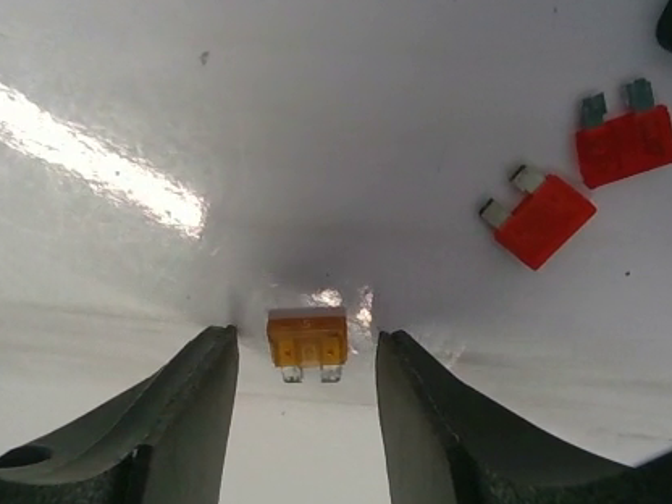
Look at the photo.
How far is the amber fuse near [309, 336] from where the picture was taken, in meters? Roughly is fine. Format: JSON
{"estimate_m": 0.15}

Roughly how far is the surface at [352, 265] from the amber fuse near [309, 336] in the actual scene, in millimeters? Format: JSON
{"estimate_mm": 20}

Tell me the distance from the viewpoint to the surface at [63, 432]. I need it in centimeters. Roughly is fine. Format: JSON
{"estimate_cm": 8}

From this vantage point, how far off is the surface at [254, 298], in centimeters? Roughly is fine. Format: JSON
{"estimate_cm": 15}

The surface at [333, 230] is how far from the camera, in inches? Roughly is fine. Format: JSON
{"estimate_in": 6}

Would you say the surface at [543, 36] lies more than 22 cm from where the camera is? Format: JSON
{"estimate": false}

